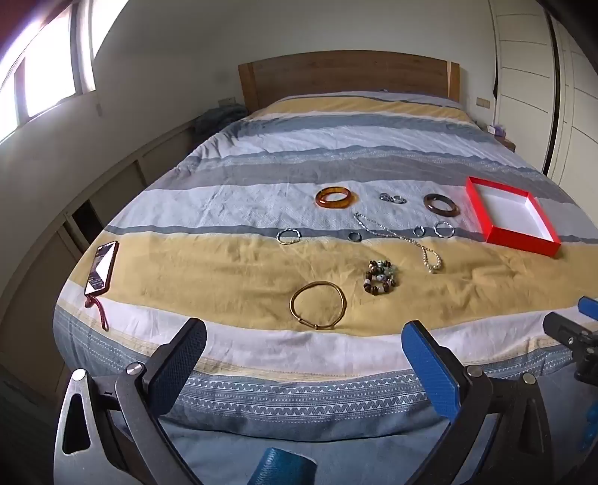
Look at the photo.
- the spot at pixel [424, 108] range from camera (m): 1.176
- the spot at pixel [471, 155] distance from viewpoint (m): 0.630
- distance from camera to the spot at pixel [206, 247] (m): 0.380
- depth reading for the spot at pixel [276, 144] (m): 0.814
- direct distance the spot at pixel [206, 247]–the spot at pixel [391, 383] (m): 0.350
